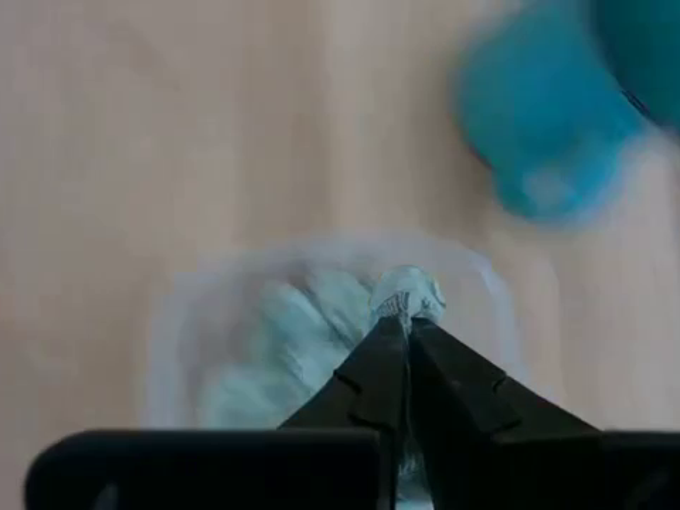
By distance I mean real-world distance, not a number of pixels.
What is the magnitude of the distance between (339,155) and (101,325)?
0.128 m

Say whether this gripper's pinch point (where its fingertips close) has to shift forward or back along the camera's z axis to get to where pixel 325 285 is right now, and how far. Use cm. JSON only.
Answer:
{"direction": "forward", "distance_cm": 10.2}

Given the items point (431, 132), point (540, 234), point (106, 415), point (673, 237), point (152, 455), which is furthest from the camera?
point (673, 237)

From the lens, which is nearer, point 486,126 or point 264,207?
point 264,207

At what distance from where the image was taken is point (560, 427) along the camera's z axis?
5.6cm

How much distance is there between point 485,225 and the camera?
25.6cm

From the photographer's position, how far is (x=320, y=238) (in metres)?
0.216

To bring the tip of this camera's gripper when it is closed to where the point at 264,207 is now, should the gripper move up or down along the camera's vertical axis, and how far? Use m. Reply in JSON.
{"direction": "up", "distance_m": 0.041}

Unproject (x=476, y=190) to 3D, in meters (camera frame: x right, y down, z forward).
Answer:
(0.078, -0.036, 0.257)

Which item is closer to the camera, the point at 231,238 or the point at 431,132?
the point at 231,238

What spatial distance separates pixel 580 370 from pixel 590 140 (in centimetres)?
14.9

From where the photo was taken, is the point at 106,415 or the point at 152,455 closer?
the point at 152,455

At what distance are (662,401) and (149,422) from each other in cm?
31.6

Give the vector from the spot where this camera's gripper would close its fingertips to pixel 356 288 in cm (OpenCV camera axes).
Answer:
(-0.7, -0.4, 10.4)

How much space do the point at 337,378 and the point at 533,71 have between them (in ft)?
0.615

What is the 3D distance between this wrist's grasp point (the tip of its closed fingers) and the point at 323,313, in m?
0.094

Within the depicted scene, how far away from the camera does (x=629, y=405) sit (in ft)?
0.933

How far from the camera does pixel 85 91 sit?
0.185m

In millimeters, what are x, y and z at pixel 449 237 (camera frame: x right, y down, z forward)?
(59, -10, 245)

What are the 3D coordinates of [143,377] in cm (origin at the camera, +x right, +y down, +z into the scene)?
(-7.6, 4.8, 18.1)

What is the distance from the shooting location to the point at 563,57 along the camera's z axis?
0.186m

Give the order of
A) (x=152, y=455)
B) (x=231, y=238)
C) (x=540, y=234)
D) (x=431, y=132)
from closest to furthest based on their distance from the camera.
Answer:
(x=152, y=455), (x=231, y=238), (x=431, y=132), (x=540, y=234)

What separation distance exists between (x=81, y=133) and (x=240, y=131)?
2.46 inches

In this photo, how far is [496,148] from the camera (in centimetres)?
23.7

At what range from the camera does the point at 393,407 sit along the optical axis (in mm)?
64

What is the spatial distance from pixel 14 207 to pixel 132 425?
0.302 ft

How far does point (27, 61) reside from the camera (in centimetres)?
17.9
